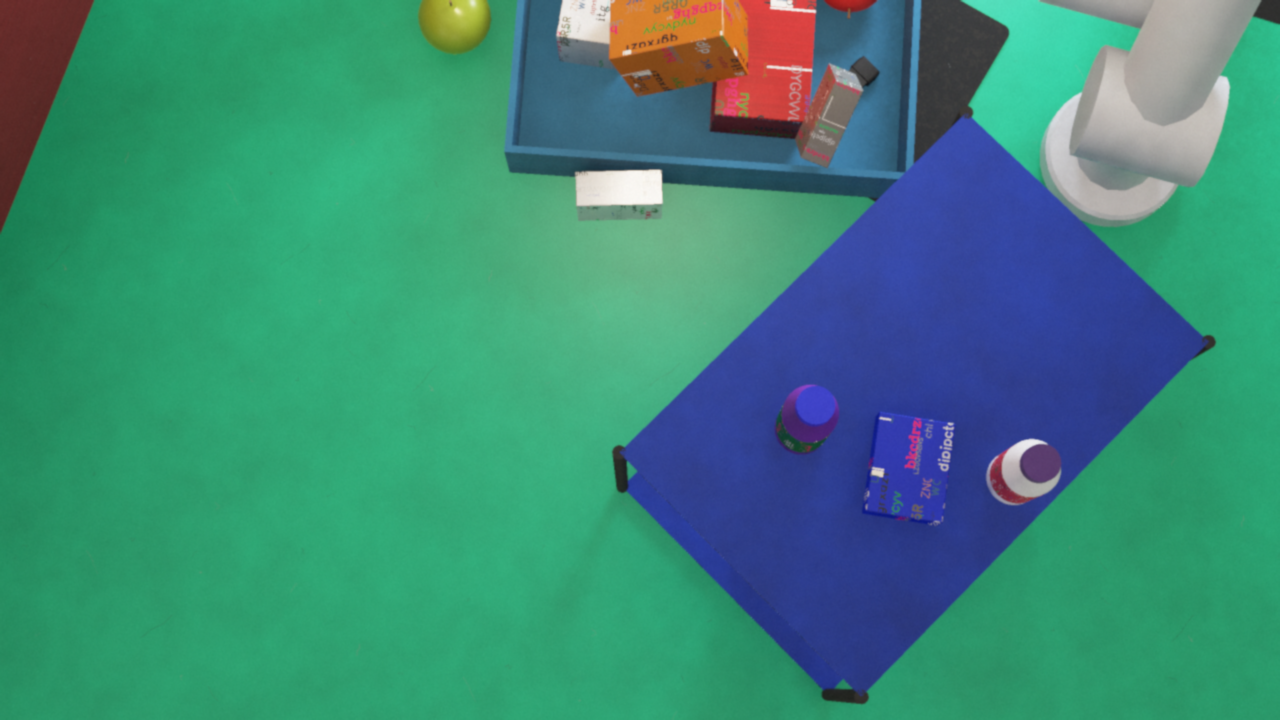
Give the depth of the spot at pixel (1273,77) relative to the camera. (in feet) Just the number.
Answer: 6.3
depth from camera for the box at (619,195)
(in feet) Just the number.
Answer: 6.0
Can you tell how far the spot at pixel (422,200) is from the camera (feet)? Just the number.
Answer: 6.2
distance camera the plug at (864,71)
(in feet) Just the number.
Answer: 6.2
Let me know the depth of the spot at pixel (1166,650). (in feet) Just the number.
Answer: 5.9
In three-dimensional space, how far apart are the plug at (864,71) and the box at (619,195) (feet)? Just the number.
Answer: 0.9
